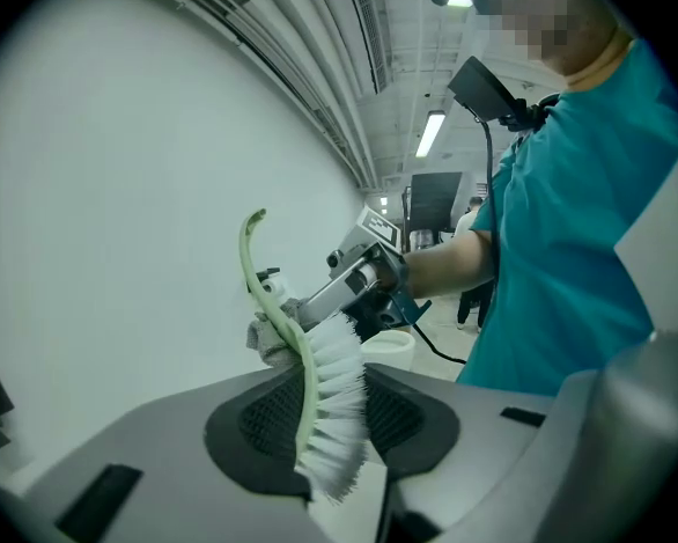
Q1. distance from camera to point x=420, y=221?
A: 204 in
B: 107 in
C: 56 in
D: 29 in
A1. A

Q2. Compute the norm of the vector from the white bristles at x=336, y=413 to point x=444, y=148.
A: 157 in
B: 104 in
A2. A

Q3. Any idea how far point x=375, y=173 is from point x=420, y=221?
A: 718 in
B: 102 in
C: 196 in
D: 375 in
A3. B

Q4. Distance of point x=378, y=226 from the lens?
A: 21 in
B: 9 in
C: 14 in
D: 32 in
A4. B

Q5. What's farther from the viewpoint: the white bristles at x=336, y=413 or point x=418, y=288?
A: point x=418, y=288
B: the white bristles at x=336, y=413
A5. A

Q6. Depth estimate for point x=375, y=173, please.
A: 132 in
B: 71 in
C: 246 in
A6. A

Q7. Need to know if point x=340, y=266 is further from the camera than point x=299, y=122.
A: Yes
B: No
A7. B

